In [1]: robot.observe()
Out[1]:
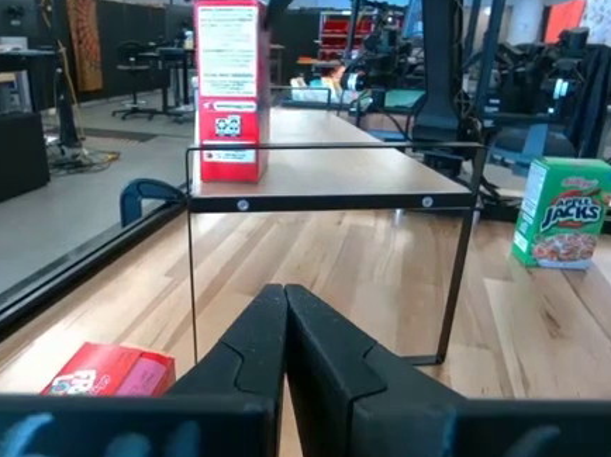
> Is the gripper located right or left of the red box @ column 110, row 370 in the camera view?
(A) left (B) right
(B) right
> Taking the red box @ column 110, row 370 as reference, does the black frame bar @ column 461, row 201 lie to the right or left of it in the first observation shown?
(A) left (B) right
(B) right
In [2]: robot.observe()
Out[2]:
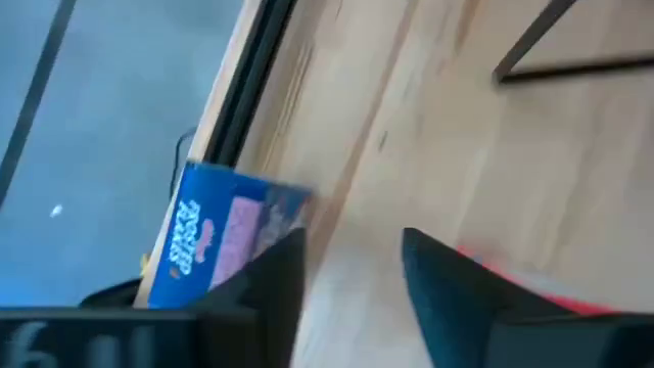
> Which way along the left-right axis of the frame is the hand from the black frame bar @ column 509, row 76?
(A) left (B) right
(A) left
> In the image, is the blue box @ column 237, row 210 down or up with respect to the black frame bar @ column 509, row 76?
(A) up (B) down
(B) down
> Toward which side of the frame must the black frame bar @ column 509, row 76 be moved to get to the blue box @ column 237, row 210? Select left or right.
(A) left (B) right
(A) left
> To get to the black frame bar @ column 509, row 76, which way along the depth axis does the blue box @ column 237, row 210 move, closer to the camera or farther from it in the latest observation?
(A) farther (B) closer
(A) farther
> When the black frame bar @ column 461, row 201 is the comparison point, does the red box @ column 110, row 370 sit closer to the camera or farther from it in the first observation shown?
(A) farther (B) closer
(B) closer
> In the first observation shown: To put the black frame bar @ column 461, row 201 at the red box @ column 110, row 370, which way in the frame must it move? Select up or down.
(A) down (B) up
(A) down
